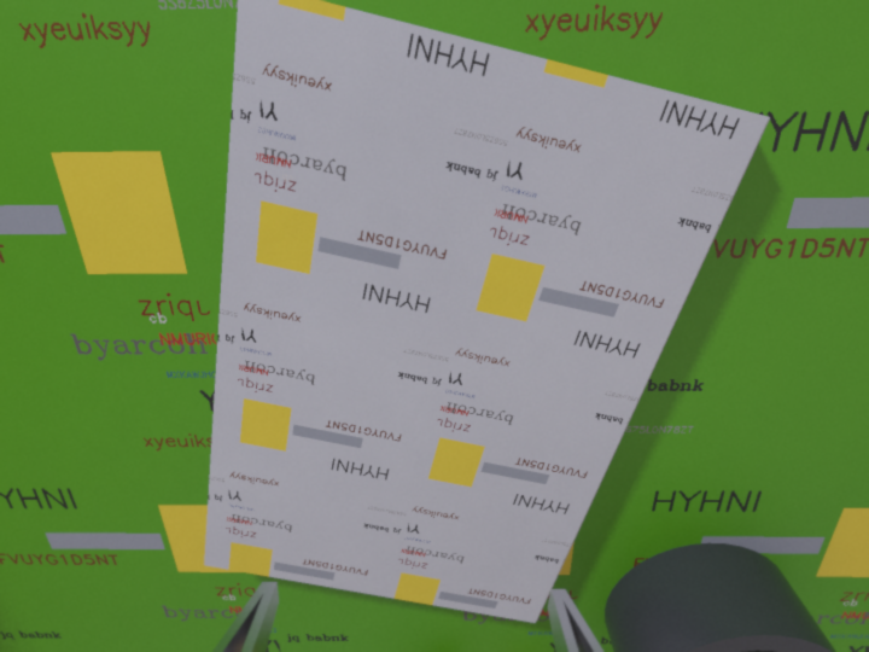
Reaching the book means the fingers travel 1 centimeter to the right, 4 centimeters up and 9 centimeters forward.
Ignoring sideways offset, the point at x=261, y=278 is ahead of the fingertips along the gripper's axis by 9 centimeters.
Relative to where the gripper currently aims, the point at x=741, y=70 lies 11 centimeters to the right and 11 centimeters up.
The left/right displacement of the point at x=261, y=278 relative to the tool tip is 6 centimeters to the left.
